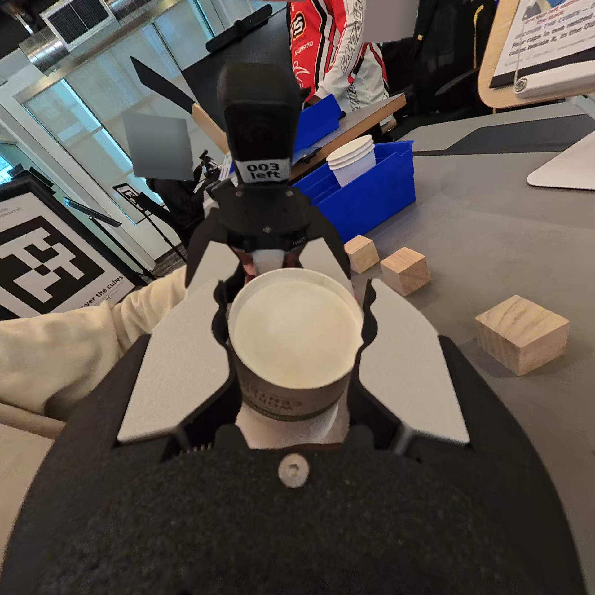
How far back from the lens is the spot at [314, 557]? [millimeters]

39 millimeters

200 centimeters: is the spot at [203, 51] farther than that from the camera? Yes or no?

Yes

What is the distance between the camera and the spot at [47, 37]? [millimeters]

2945 millimeters

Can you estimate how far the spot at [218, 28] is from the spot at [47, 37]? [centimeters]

215.3 centimeters

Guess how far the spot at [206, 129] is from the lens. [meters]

1.200 meters

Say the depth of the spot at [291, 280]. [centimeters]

12.7 centimeters

